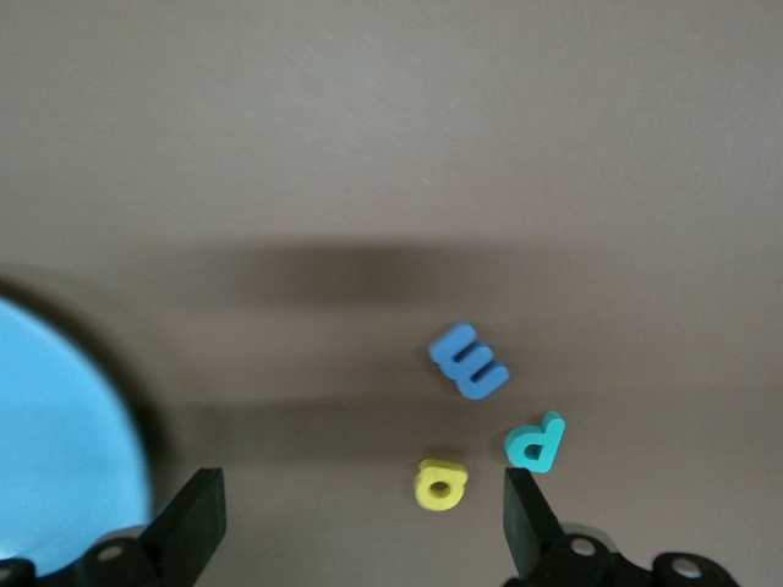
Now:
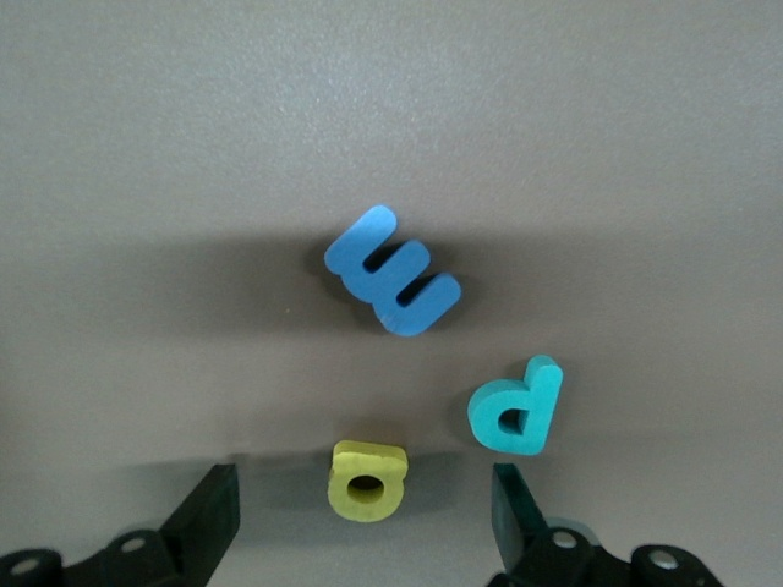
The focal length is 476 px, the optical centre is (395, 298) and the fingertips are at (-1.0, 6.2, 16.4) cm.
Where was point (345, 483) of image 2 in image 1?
[427, 486]
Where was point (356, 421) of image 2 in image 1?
[437, 447]
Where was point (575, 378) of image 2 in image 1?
[572, 427]
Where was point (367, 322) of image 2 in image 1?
[450, 388]
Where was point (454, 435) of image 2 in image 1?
[496, 458]
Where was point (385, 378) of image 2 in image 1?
[458, 422]
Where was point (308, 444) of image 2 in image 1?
[405, 460]
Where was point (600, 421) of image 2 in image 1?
[586, 453]
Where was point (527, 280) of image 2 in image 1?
[548, 367]
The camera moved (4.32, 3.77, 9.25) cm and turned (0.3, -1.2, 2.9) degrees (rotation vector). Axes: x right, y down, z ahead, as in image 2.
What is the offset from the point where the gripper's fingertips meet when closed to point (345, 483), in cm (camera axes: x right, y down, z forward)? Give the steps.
Same point in image 1: (427, 486)
Lens distortion: small
Without the rotation = (427, 486) rotated by (-0.3, 1.2, -2.9) degrees = (447, 487)
Parallax in x = 447 - 345 = 102 px
Pixels from centre = 447 - 395 = 52 px
Depth = (focal length · move right - pixels from centre · move ahead) / parallax = (476 · 4.32 - 52 · 9.25) / 102 = (2056.32 - 481) / 102 = 1575.32 / 102 = 15.4 cm
Right of the camera = (x - centre x) · depth / focal length = (345 - 395) · 15.4 / 476 = -1.6 cm
Down from the camera = (y - centre y) · depth / focal length = (483 - 298) · 15.4 / 476 = 6.0 cm
Offset = (right, down, depth) - fingertips = (-1.6, 6.0, 15.4) - (-1.0, 6.2, 16.4) = (-0.6, -0.2, -1.0) cm
Between the fingers? yes
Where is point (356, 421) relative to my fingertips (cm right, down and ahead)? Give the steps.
Same point in image 1: (437, 447)
Lens distortion: small
Without the rotation = (437, 447) rotated by (-0.3, 1.2, -2.9) degrees = (455, 447)
Parallax in x = 455 - 356 = 99 px
Pixels from centre = 455 - 395 = 60 px
Depth = (focal length · move right - pixels from centre · move ahead) / parallax = (476 · 4.32 - 60 · 9.25) / 99 = (2056.32 - 555) / 99 = 1501.32 / 99 = 15.2 cm
Right of the camera = (x - centre x) · depth / focal length = (356 - 395) · 15.2 / 476 = -1.2 cm
Down from the camera = (y - centre y) · depth / focal length = (421 - 298) · 15.2 / 476 = 3.9 cm
Offset = (right, down, depth) - fingertips = (-1.2, 3.9, 15.2) - (-1.0, 6.2, 16.4) = (-0.2, -2.3, -1.2) cm
Between the fingers? no
